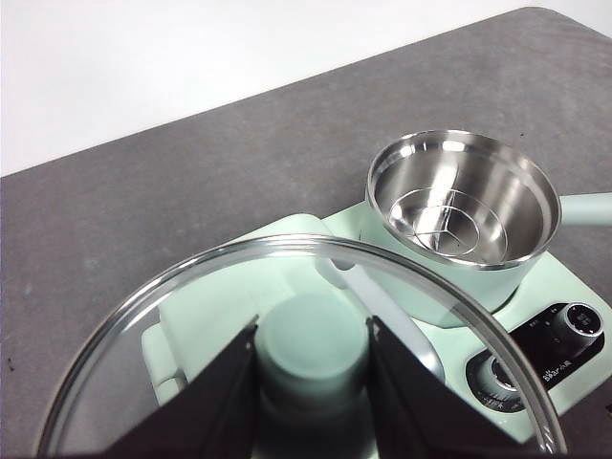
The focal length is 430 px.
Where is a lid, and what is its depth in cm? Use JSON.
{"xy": [277, 334], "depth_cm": 10.1}
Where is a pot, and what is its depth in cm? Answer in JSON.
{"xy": [462, 205], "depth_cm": 42.4}
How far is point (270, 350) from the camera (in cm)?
9.7
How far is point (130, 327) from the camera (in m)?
0.151
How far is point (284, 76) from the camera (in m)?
0.700
